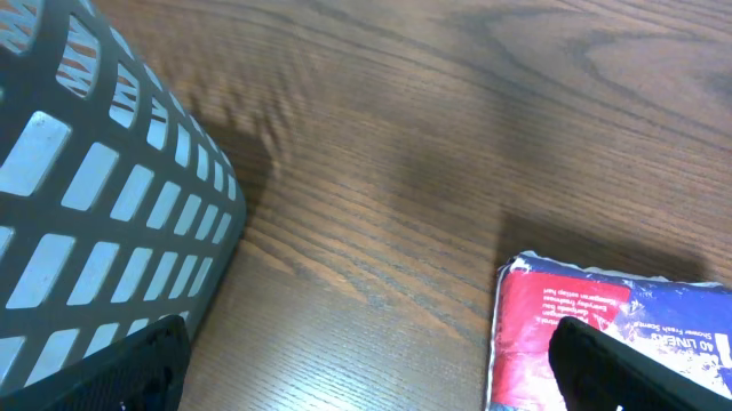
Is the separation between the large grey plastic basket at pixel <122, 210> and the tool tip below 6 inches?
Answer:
yes
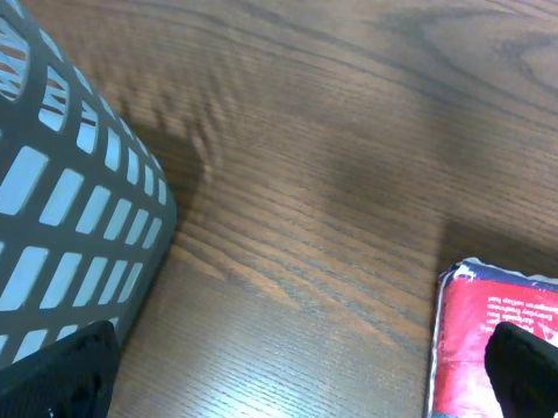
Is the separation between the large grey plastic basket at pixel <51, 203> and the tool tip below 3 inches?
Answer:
no
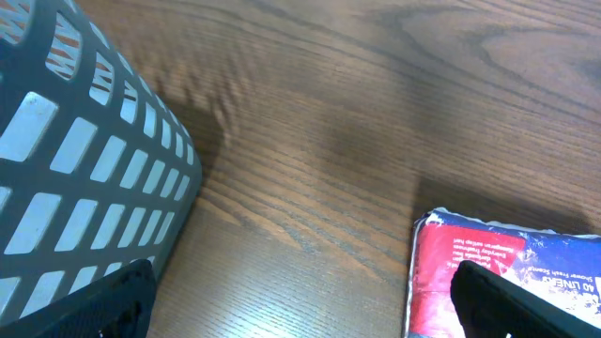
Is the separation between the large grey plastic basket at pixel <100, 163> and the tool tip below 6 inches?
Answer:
yes
